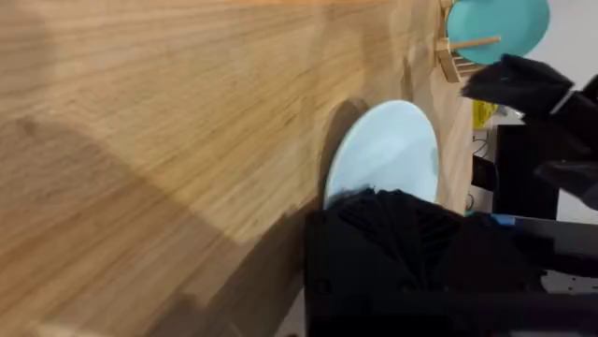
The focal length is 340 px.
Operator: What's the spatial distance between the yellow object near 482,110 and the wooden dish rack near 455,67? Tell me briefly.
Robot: About 67.0 inches.
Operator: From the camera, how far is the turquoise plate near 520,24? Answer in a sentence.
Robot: Its depth is about 16.6 inches.
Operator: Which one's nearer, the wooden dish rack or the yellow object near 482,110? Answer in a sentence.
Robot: It looks like the wooden dish rack is nearer.
